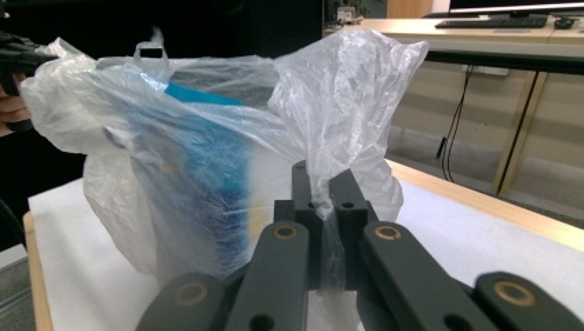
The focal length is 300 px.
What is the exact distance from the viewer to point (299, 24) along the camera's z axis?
1.510m

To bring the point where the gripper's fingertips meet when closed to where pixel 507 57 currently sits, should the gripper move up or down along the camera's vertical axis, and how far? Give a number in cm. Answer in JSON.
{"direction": "up", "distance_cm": 33.8}

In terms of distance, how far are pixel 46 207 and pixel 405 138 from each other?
1952 millimetres

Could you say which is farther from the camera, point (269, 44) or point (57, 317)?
point (269, 44)

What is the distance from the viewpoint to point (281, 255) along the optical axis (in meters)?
0.063

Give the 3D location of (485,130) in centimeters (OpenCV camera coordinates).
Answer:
(89.7, -16.1, 137.5)

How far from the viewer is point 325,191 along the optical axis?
90 mm

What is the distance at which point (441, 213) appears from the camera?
1.431ft

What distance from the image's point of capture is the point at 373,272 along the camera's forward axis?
63mm

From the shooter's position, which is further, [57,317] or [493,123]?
[493,123]

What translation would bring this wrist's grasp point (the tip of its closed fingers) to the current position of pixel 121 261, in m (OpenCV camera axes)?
(-0.241, 0.125, 0.295)

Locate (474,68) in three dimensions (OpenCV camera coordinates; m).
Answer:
(0.794, -0.420, 1.289)

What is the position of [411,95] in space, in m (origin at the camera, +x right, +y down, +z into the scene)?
(0.615, -0.356, 1.535)

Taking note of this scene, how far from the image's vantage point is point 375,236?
0.223ft

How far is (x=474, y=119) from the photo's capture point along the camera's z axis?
4.549 feet

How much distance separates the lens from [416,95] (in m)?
1.517

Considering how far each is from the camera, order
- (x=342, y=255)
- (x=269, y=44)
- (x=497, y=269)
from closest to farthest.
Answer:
(x=342, y=255)
(x=497, y=269)
(x=269, y=44)

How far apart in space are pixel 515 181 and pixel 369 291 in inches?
72.74

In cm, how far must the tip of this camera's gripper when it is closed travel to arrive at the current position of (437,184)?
47.0

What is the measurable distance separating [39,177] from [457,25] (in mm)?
1994

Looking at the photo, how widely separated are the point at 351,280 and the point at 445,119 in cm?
160.6

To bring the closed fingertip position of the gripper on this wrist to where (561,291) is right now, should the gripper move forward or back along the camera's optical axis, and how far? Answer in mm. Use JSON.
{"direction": "forward", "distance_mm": 203}

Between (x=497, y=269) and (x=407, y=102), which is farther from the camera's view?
(x=407, y=102)

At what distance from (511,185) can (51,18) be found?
2001 mm

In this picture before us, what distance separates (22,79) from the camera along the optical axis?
337 millimetres

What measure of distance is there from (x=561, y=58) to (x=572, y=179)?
992mm

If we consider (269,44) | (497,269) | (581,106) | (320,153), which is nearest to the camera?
(320,153)
